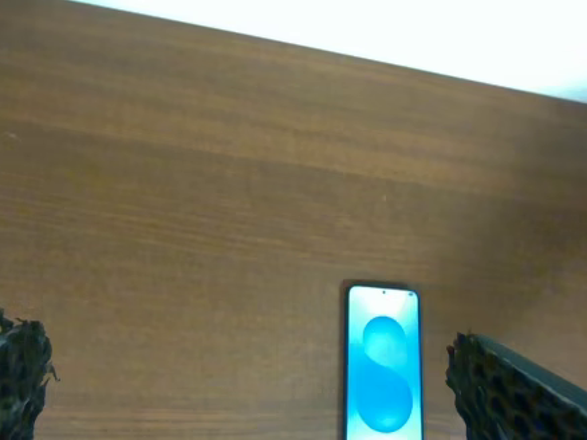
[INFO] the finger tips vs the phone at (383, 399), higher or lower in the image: higher
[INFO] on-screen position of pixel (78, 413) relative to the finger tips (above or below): below
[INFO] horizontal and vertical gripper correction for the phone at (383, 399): right 11.8 cm, then down 27.4 cm
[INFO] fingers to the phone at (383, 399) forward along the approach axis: 21.2 cm
